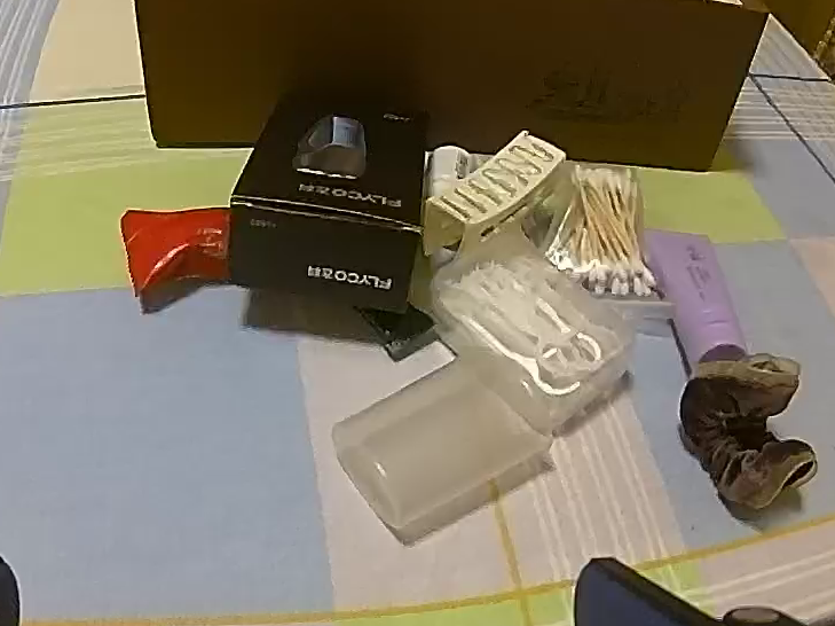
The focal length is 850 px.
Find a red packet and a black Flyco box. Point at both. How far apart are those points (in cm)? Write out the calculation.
Red packet: at (171, 240), depth ~ 39.4 cm
Black Flyco box: at (332, 212), depth ~ 34.3 cm
Offset across the image ~ 7.3 cm
Depth offset = 39.4 - 34.3 = 5.1 cm
Total distance = sqrt(offset across the image**2 + depth offset**2) = sqrt(7.3**2 + 5.1**2) = 8.9 cm
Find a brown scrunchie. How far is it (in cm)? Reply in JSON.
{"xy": [750, 430], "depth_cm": 32.0}
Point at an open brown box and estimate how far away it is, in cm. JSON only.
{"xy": [453, 76], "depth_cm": 43.5}
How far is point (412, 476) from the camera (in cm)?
33.4
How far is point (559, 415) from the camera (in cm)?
34.7
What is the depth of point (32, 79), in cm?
53.0
